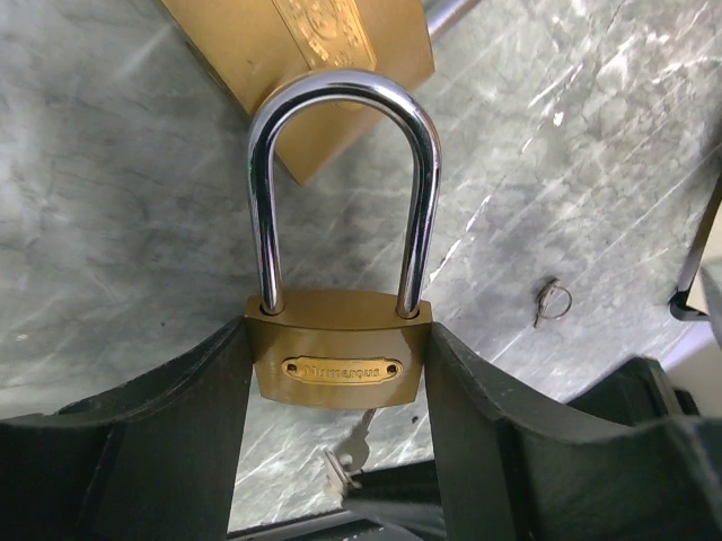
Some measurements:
est. distance the padlock seen at [339, 363] to the spot at [460, 311]: 11.7 cm
straight-line distance the spot at [348, 431] to the spot at [21, 105]: 19.9 cm
distant one of the padlock seen at [339, 363], the spot at [520, 410]: the padlock seen at [339, 363]
viewer distance to the spot at [21, 105]: 8.9 cm
the spot at [460, 311] camera distance: 23.1 cm
shallower of the spot at [348, 431] and the spot at [626, 333]: the spot at [348, 431]
which nearer the spot at [334, 211] or the spot at [186, 214]: the spot at [186, 214]
3D distance between the spot at [626, 333] and the spot at [520, 410]: 43.1 cm
